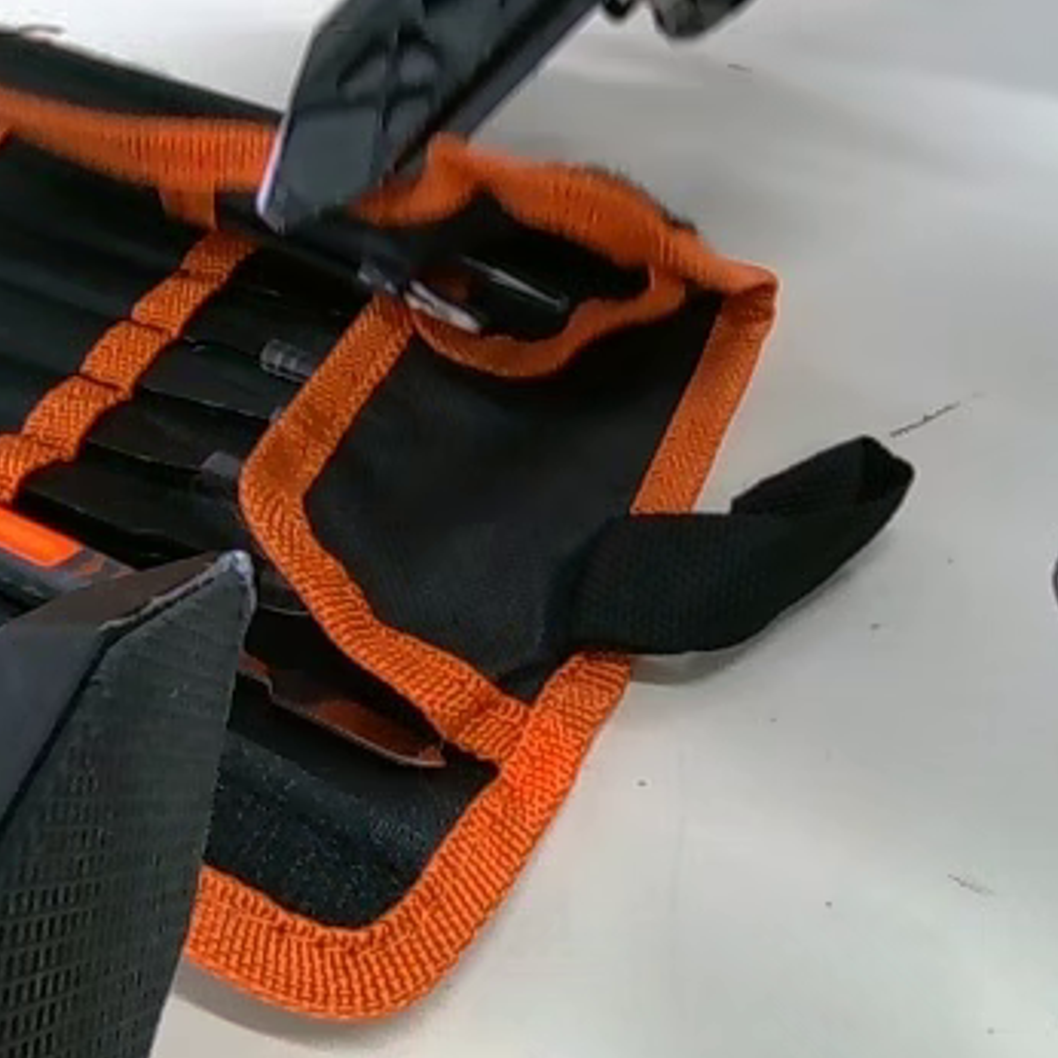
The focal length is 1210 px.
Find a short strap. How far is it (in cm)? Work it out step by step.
Position in the image: (756, 548)
Endpoints: (573, 619), (900, 507)
Size in pixels = √((900 − 573)² + (619 − 507)²) = 346 px
Physical size ≈ 5.2 cm
Depth = focal length × physical size / size in pixels = 1210 × 5.2 / 346 = 18.2 cm
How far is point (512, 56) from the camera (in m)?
0.19
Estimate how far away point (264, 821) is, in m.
0.15
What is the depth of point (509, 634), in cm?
17.1
